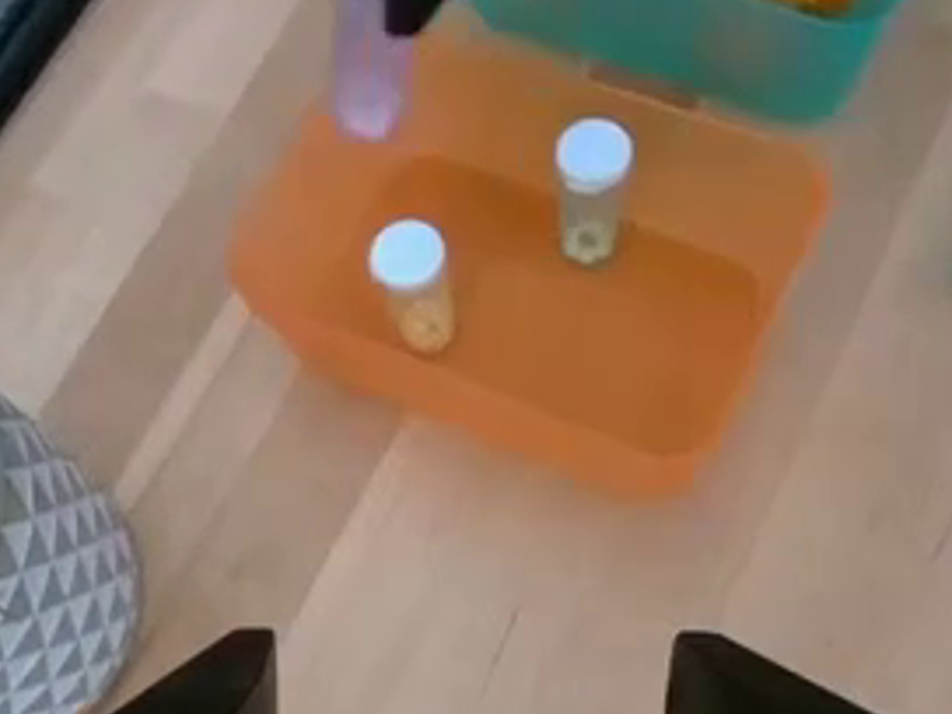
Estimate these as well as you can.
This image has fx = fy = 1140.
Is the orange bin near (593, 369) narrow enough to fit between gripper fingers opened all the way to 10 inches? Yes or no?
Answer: Yes
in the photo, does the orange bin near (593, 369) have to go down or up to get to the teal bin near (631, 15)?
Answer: Up
